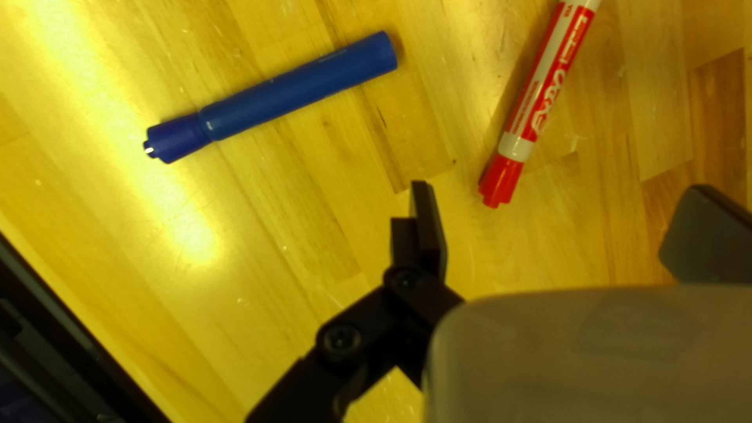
The distance between the lens and the blue marker seen at [293, 93] is 18.4 cm.
Seen from the camera, the red marker seen at [546, 89] lies at a depth of 20.4 cm.
End to end, the blue marker seen at [293, 93] spans about 11.9 cm.
The vector from the red marker seen at [546, 89] to the blue marker seen at [293, 93] has a length of 12.2 cm.
